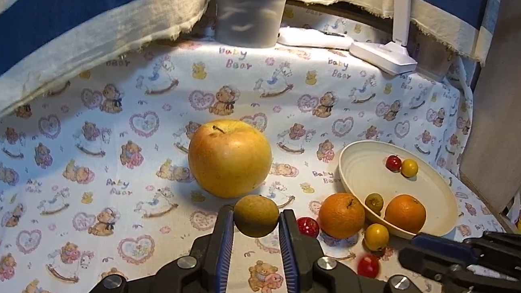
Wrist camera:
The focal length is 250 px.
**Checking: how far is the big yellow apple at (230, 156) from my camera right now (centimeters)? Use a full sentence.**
The camera sees the big yellow apple at (230, 156) at a depth of 22.8 cm.

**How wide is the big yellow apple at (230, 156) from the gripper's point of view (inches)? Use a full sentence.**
The breadth of the big yellow apple at (230, 156) is about 3.4 in.

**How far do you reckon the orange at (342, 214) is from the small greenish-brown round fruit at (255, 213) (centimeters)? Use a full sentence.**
The small greenish-brown round fruit at (255, 213) lies at a distance from the orange at (342, 214) of about 13.5 cm.

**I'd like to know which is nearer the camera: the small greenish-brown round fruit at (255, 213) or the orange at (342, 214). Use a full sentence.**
Of the small greenish-brown round fruit at (255, 213) and the orange at (342, 214), nearest the camera position is the small greenish-brown round fruit.

